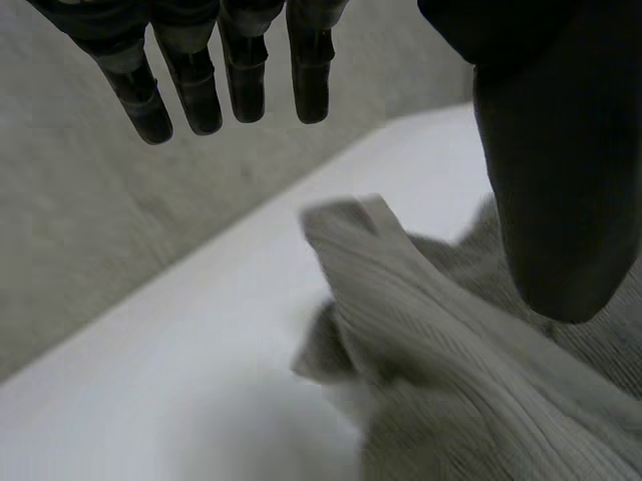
Camera-to-surface at 162,171 range (inches)?
Answer:
Approximately 25.2 inches.
How much is the distance from the surface at 205,396 to the surface at 151,402 (inches)?
Answer:
2.2 inches or so.
Depth estimate for the surface at 251,213, please. Answer in inches.
Answer:
Around 29.4 inches.
how far behind the surface at 158,438, depth-wise, is the surface at 384,175 (inches)?
Answer:
It's 15.1 inches farther away.
Kindly provide the distance between the surface at 384,175 and the surface at 158,438. Answer in inches.
Answer:
That's roughly 20.7 inches.
In this photo, does the surface at 151,402 lie less than 9 inches from the point the shot was taken from?
Answer:
no
Estimate the distance from the camera to the surface at 205,396. Answer in inches.
Answer:
It's roughly 12.9 inches from the lens.
